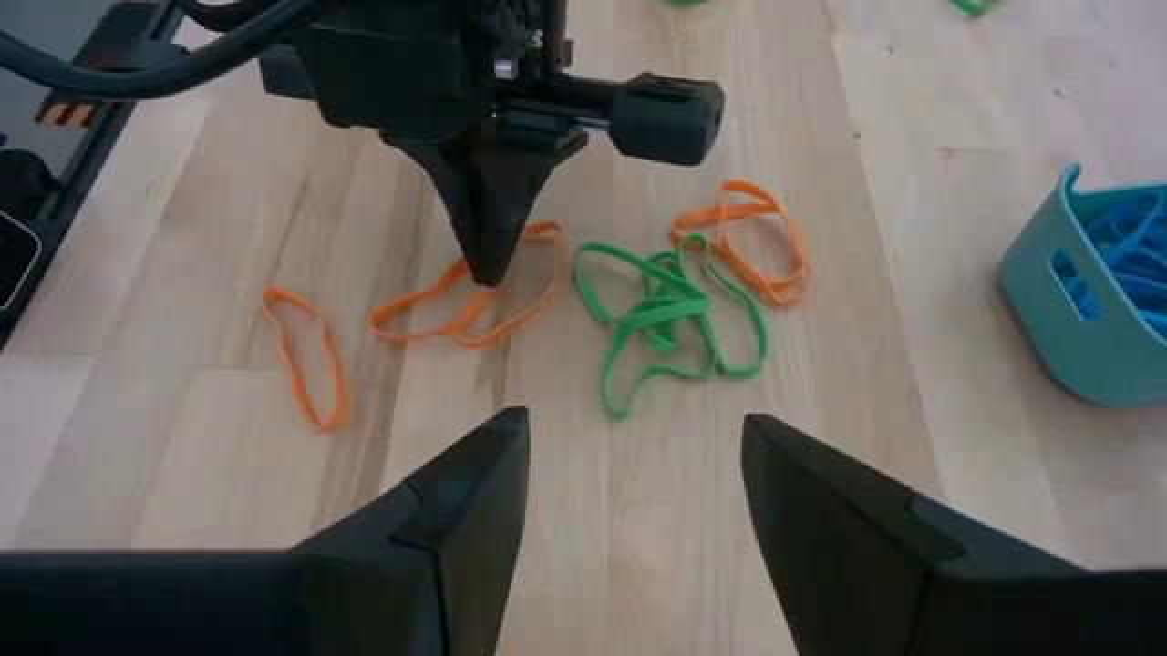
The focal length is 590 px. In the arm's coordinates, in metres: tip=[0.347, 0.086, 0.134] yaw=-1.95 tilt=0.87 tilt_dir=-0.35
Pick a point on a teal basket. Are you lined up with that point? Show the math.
Teal basket: pixel (1104, 352)
Spot straight below the gripper: (624, 554)
Error right in the image ≈ 0.194 m
Error up in the image ≈ 0.072 m
Image right, in the arm's axes = (cos(yaw), sin(yaw)) = (cos(-1.95), sin(-1.95)) = (-0.370, -0.929)
Image up, in the arm's axes = (-sin(yaw), cos(yaw)) = (0.929, -0.370)
Move = error right × image right + error up × image up = 0.194 × (-0.370, -0.929) + 0.072 × (0.929, -0.370) = (-0.005, -0.207) m
New position = tip + move = (0.347, 0.086) + (-0.005, -0.207) = (0.342, -0.121) m
Length of the move = √((-0.005)² + (-0.207)²) = 0.207 m
Lined up (within 0.02 m)? 0.207 ≥ 0.02, so no
